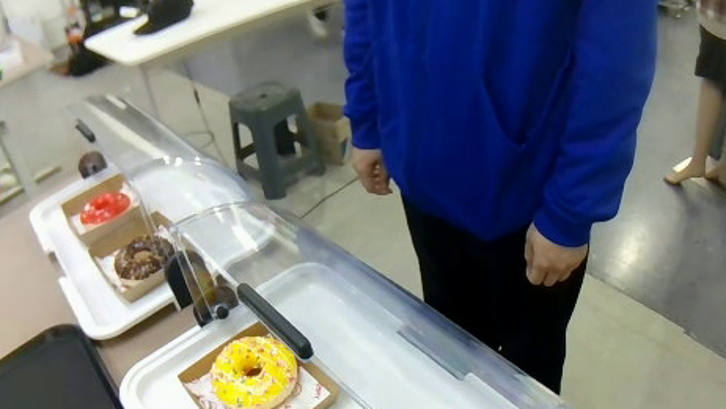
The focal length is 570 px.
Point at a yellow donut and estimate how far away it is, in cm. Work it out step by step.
Location: (255, 372)
Opposite edges: (211, 374), (297, 374)
Size in the image = 297 - 211 = 86 px
Actual size ≈ 9.5 cm
Distance from the camera = focal length × actual size / size in the image = 570 × 9.5 / 86 = 63.0 cm
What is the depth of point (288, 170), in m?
2.608
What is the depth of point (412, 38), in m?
0.684
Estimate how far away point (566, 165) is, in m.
0.640
